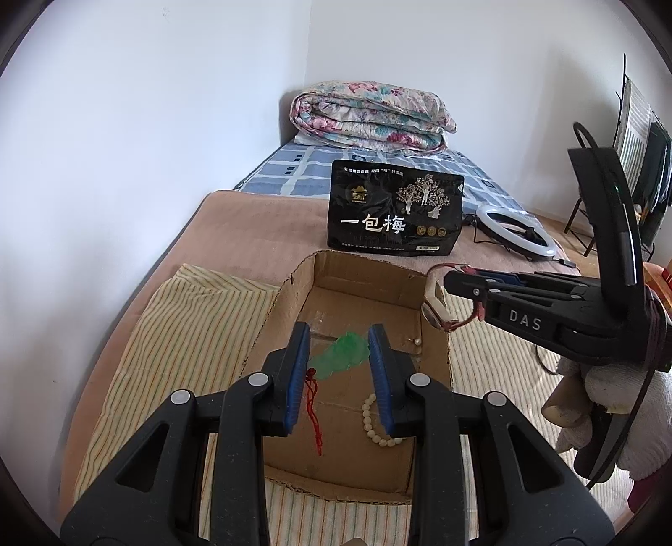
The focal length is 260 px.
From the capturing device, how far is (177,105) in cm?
33.6

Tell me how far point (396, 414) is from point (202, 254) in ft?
1.359

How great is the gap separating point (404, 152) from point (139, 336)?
1.170 meters

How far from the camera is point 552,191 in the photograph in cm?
150.4

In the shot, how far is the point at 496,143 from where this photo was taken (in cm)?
138.4

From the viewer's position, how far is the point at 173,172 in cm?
39.0

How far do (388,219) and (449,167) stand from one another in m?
0.851

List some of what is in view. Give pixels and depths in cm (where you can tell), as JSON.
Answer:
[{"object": "small pearl", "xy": [417, 342], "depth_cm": 29.4}, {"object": "red cord", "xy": [317, 432]}, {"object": "green jade pendant", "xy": [342, 355]}, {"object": "cream bead bracelet", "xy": [374, 424]}, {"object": "shallow cardboard box", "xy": [290, 311], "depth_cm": 28.7}]

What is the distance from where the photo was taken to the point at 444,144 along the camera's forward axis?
1036 millimetres

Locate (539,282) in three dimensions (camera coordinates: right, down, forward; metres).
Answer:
(0.156, 0.014, 0.154)

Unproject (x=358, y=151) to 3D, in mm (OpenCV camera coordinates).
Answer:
(91, -493, 1051)

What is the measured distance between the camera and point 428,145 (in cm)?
105.4

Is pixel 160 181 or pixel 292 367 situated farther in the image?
pixel 160 181

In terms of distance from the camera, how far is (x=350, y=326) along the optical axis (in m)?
0.309

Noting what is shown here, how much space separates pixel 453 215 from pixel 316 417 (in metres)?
0.385

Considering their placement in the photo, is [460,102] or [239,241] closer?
[239,241]

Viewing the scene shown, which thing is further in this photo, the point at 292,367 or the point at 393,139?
the point at 393,139

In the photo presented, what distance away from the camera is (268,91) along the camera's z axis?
767 mm
